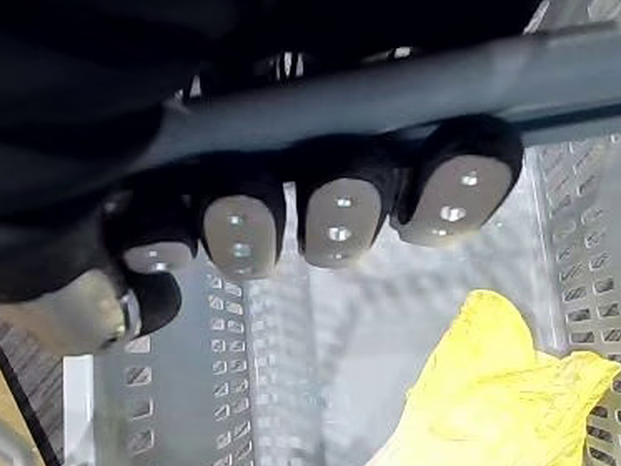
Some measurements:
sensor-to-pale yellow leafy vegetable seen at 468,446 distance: 28 cm
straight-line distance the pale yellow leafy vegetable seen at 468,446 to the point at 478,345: 6 cm
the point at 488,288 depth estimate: 33 cm
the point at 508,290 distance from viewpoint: 33 cm
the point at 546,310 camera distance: 32 cm
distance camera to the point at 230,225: 8 cm
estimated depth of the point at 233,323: 33 cm
